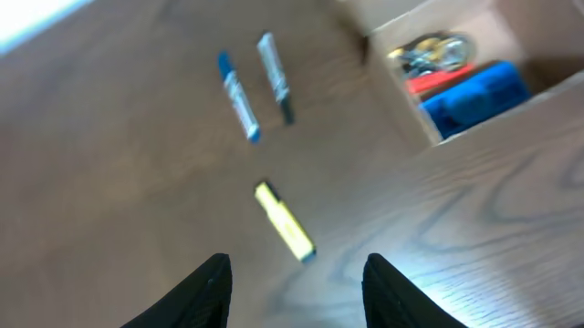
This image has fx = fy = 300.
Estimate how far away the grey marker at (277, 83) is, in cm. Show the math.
Actual span ≈ 14.0 cm
Edges: (262, 34), (290, 123)
Span in pixels = √((290 − 262)² + (123 − 34)²) = 93 px
Distance from the camera = focal length × actual span ÷ span in pixels = 300 × 14.0 ÷ 93 = 45.2 cm
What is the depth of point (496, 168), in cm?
37.3
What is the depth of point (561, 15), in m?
0.314
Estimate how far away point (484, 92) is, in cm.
35.7
